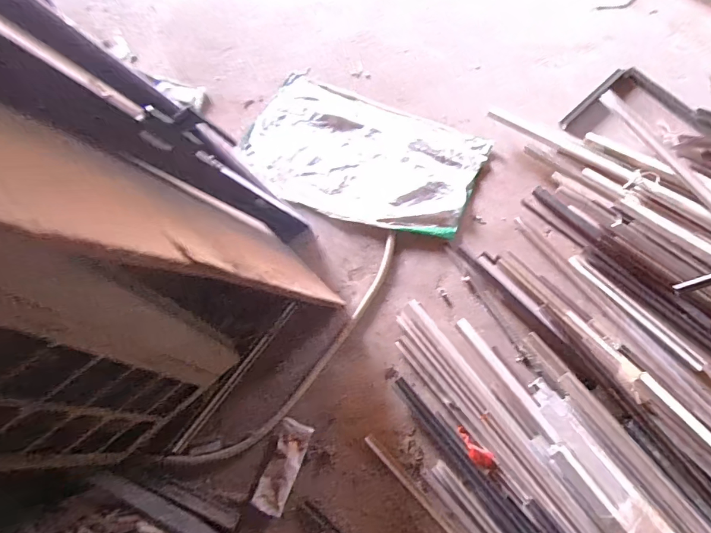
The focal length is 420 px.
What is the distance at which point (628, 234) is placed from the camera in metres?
1.105

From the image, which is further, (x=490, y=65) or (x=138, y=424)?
(x=490, y=65)

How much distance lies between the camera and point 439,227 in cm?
122.1

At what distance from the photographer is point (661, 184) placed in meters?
1.139

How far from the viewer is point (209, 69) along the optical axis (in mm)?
1589

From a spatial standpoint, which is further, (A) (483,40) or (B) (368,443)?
(A) (483,40)

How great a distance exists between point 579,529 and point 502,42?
1565 millimetres

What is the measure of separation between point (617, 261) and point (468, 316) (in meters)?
0.453

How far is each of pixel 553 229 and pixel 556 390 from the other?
0.474 m

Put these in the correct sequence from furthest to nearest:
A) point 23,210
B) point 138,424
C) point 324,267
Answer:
1. point 324,267
2. point 138,424
3. point 23,210

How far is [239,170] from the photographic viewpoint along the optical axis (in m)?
1.328

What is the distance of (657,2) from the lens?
1598mm

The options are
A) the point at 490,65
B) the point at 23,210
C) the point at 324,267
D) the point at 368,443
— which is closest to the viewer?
the point at 23,210

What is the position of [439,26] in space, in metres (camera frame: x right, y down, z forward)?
(0.325, -0.911, 1.562)

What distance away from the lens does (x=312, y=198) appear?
1.307 metres

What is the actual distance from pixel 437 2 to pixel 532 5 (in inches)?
14.80

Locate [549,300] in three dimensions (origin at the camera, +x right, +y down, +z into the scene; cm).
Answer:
(47.7, 8.2, 98.2)

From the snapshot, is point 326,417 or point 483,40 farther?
point 483,40

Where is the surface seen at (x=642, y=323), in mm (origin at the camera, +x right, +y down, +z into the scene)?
(781, 156, 1059)

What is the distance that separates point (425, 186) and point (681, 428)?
2.896 ft

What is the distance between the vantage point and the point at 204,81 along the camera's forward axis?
1553 mm

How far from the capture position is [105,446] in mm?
840

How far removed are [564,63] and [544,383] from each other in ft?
3.906
